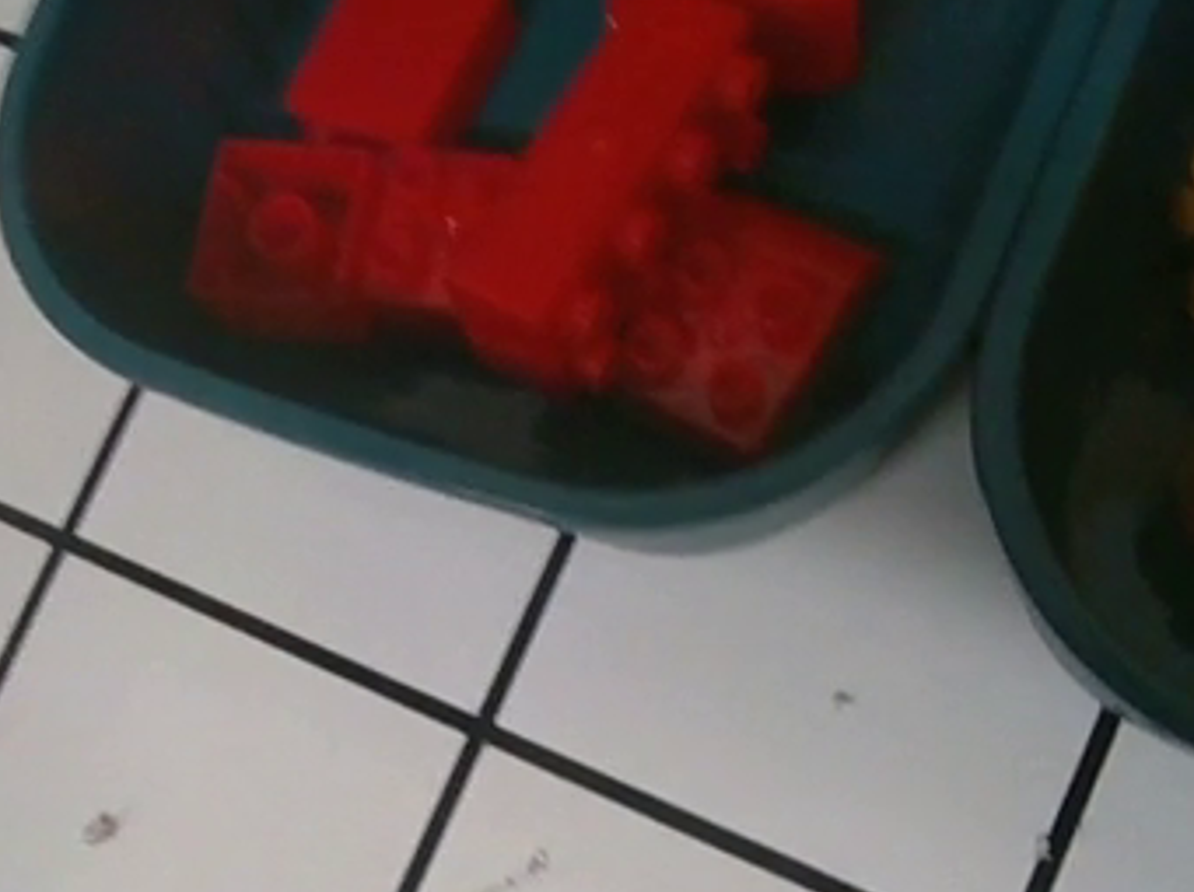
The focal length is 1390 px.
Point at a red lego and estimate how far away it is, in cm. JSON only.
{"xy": [404, 57], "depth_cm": 26.9}
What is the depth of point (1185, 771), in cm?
22.7
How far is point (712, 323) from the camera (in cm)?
24.1
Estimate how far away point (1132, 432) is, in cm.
23.5
